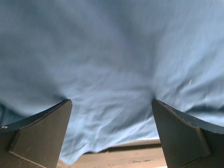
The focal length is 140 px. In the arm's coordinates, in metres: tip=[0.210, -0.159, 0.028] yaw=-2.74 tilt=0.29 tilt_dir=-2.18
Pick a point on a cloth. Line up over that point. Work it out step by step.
Cloth: pixel (112, 63)
Where the gripper would land: (107, 103)
Offset right in the picture ≈ 0.006 m
Offset up in the picture ≈ 0.047 m
Picture right, in the arm's axes = (cos(yaw), sin(yaw)) = (cos(-2.74), sin(-2.74)) = (-0.920, -0.391)
Picture up, in the arm's axes = (-sin(yaw), cos(yaw)) = (0.391, -0.920)
Move = offset right * picture right + offset up * picture up = 0.006 * (-0.920, -0.391) + 0.047 * (0.391, -0.920) = (0.013, -0.046) m
Target = tip + move = (0.210, -0.159) + (0.013, -0.046) = (0.223, -0.205) m
Distance to move = sqrt(0.013^2 + (-0.046)^2) = 0.048 m
Lined up before moving (within 0.02 m)? 0.048 >= 0.02, so no
